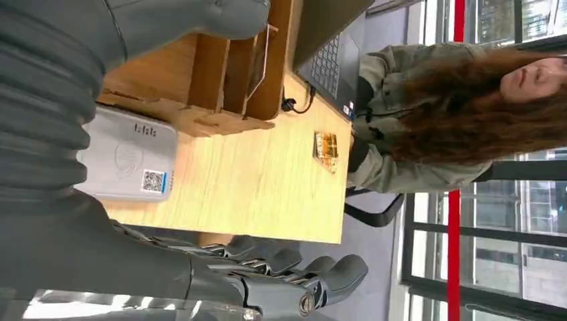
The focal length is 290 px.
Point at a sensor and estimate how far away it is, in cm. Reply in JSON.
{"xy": [130, 164], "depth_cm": 27.6}
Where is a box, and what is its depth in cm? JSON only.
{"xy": [221, 74], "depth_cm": 26.8}
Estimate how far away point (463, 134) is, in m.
0.744
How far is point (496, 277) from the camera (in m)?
2.697
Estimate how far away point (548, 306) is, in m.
2.355
